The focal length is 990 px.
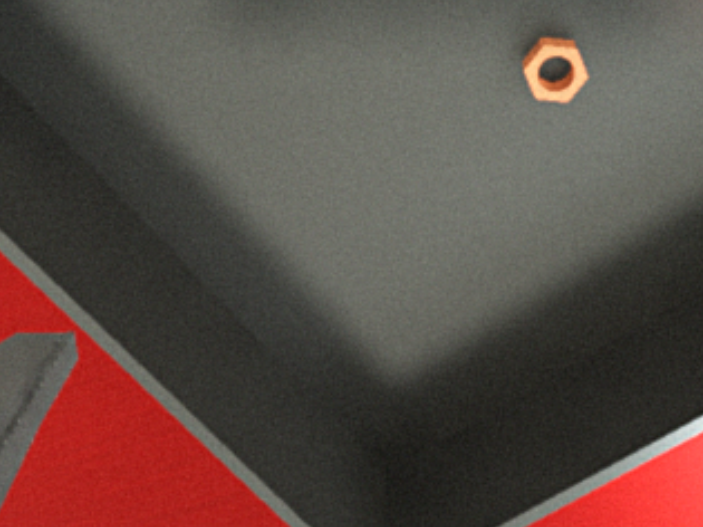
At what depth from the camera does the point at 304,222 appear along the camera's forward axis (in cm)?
19.2

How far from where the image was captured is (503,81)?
0.175m

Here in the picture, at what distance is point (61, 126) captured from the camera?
18.7 centimetres

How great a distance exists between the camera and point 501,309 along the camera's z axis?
0.649ft

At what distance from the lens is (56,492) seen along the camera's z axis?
23.6 centimetres

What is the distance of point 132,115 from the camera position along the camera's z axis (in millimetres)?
185

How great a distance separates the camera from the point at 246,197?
19.1 cm

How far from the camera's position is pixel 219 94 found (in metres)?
0.181
